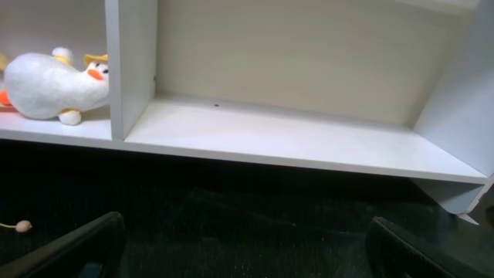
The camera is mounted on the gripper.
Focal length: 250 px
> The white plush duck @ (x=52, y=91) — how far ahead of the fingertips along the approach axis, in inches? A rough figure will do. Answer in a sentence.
Counting only the direction the gripper points, the white plush duck @ (x=52, y=91) is ahead of the jaw tips by 8 in.
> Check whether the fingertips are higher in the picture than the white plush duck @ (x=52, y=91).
No.
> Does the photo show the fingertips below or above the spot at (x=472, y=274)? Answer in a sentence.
In the photo, the fingertips are above the spot at (x=472, y=274).
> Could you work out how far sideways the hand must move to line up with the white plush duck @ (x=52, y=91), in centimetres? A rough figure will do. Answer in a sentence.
With respect to the gripper tips, the lateral displacement of the white plush duck @ (x=52, y=91) is 22 cm to the left.
